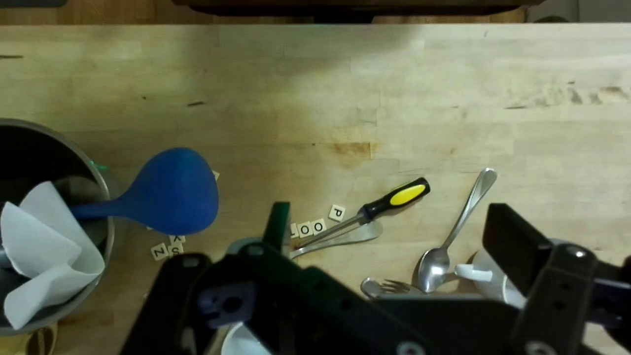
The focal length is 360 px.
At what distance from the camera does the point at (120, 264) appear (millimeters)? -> 480
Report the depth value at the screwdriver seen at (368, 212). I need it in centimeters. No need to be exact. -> 48
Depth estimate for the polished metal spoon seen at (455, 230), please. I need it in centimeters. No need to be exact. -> 50
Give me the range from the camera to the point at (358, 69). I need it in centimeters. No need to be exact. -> 50
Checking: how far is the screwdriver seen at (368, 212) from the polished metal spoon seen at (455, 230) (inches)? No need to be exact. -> 5
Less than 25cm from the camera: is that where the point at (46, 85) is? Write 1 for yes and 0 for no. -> 0
